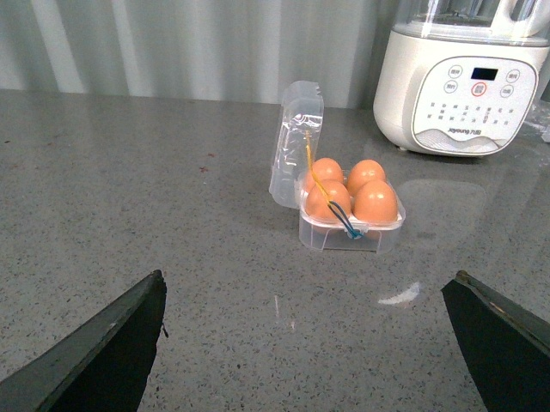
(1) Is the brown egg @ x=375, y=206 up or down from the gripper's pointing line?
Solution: Down
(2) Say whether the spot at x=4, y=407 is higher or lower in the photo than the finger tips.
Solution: Lower
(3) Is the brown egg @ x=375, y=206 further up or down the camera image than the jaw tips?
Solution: Up
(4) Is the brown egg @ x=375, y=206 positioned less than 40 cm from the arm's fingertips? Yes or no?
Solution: Yes
